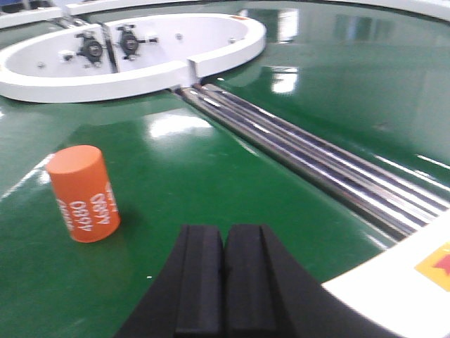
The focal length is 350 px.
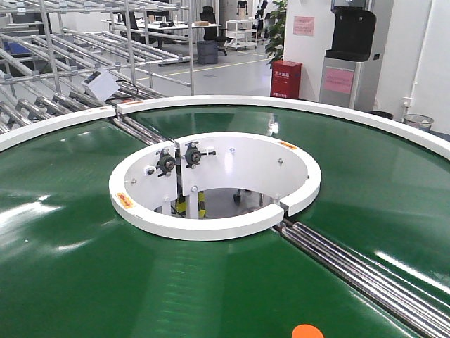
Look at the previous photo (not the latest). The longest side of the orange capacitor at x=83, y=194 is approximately 8.9 centimetres.
